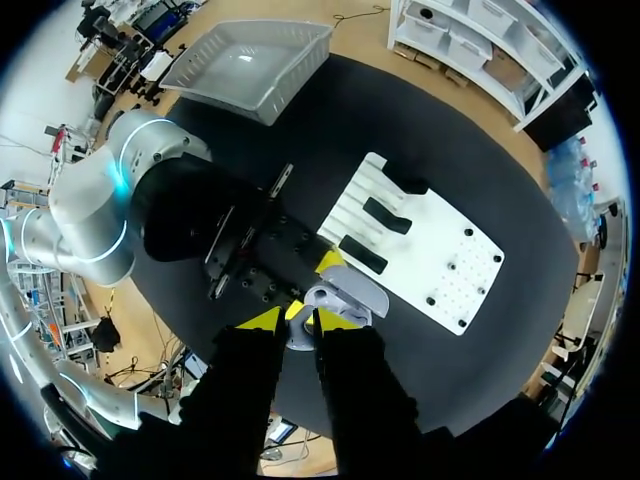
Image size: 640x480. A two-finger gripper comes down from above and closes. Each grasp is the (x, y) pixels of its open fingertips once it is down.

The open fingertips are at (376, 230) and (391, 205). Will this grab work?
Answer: Yes

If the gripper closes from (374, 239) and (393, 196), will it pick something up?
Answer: Yes

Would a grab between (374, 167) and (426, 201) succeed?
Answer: Yes

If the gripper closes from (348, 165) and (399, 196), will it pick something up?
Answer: No

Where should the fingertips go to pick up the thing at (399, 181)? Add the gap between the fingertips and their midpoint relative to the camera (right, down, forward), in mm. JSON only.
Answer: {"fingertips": [[394, 194], [409, 169]], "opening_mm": 46, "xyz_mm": [134, -73, 272]}

